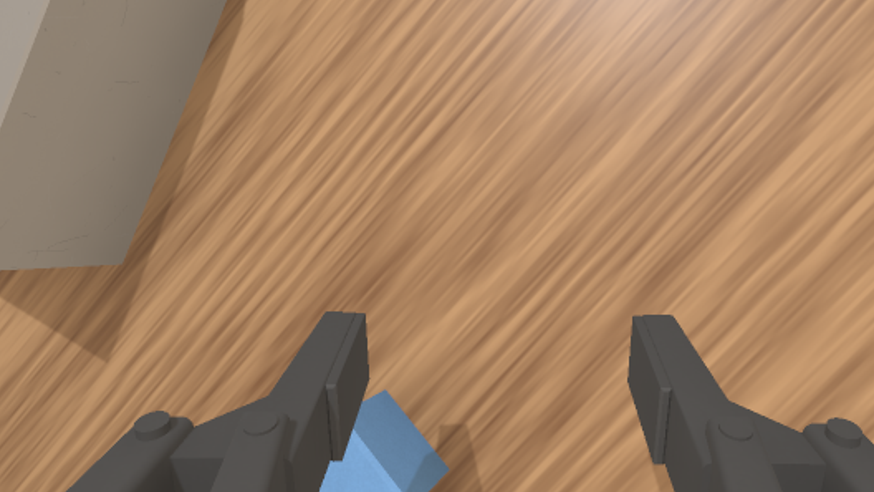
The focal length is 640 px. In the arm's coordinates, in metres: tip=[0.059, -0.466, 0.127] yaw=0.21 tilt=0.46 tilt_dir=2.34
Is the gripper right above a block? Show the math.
Block: pixel (371, 484)
Going straight down, the gripper lands at: (549, 314)
Error right in the image ≈ -0.040 m
Error up in the image ≈ -0.040 m
Image right, in the arm's axes = (cos(yaw), sin(yaw)) = (cos(0.21), sin(0.21)) = (0.978, 0.208)
Image up, in the arm's axes = (-sin(yaw), cos(yaw)) = (-0.208, 0.978)
Move = error right × image right + error up × image up = -0.040 × (0.978, 0.208) + (-0.040) × (-0.208, 0.978) = (-0.031, -0.047) m
Goal = tip + move = (0.059, -0.466) + (-0.031, -0.047) = (0.028, -0.513) m
Distance to move = √((-0.031)² + (-0.047)²) = 0.056 m
Lined up (within 0.02 m)? 0.056 ≥ 0.02, so no
